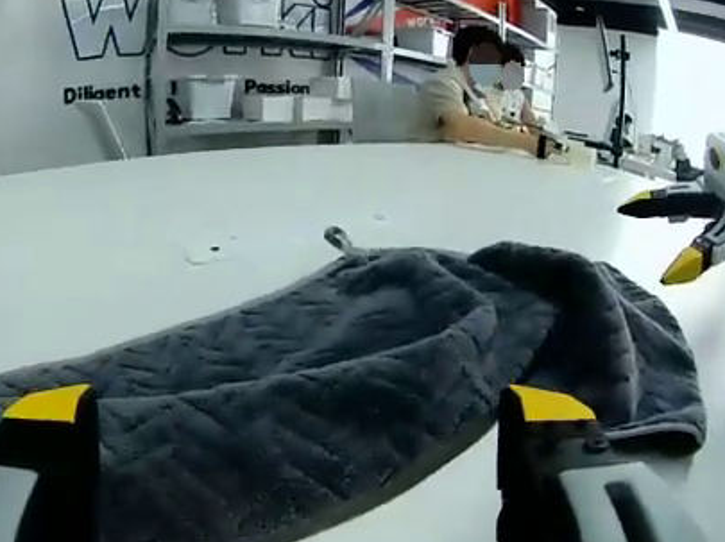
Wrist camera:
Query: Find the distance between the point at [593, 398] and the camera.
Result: That's 0.197 m.
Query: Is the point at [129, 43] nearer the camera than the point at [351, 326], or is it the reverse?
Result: It looks like the point at [351, 326] is nearer.
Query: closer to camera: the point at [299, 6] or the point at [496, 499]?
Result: The point at [496, 499], I think.
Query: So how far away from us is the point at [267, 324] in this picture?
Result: About 0.255 m.
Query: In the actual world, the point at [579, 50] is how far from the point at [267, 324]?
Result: About 5.886 m.
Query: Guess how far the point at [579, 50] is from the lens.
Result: 4.096 m from the camera.
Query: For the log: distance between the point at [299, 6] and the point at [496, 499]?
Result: It comes to 2.966 m.
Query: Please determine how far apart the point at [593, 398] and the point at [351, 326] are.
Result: My estimate is 0.172 m.
